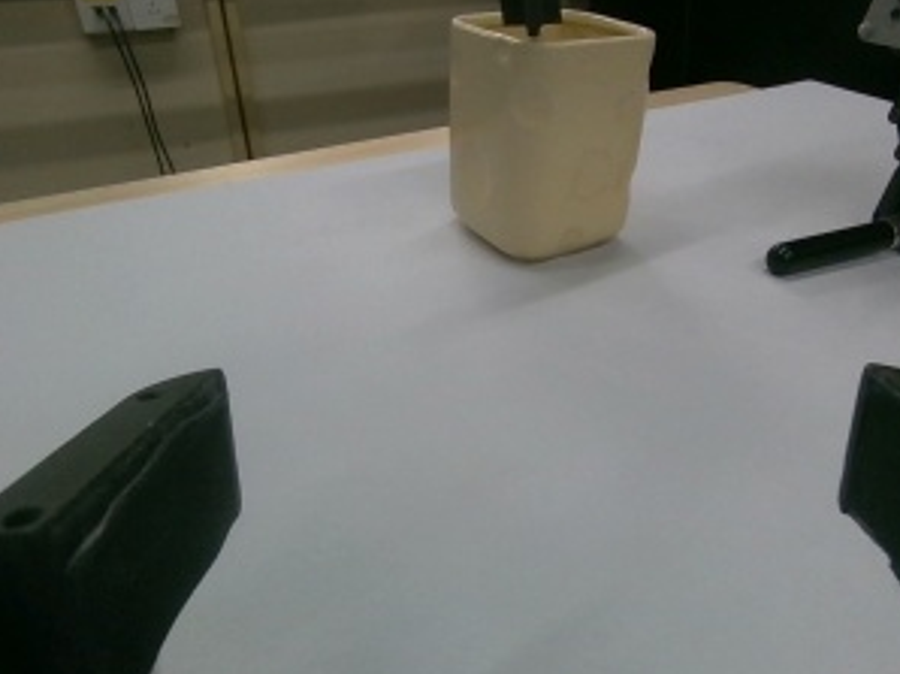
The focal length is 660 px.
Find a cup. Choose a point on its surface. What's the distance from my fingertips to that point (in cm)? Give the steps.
Where the fingertips would meet: at (531, 394), depth ≈ 11.4 cm
Cup: at (554, 131), depth ≈ 30.0 cm
Ahead = object depth − fingertip depth = 30.0 − 11.4 = 18.6 cm
Right of the fingertips ≈ 2.7 cm
Down from the fingertips ≈ -10.8 cm
Total distance = √(ahead² + right² + down²) = √(18.6² + 2.7² + (-10.8)²) = 21.7 cm
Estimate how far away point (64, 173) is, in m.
1.264
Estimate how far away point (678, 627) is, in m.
0.180
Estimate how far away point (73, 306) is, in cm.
30.6
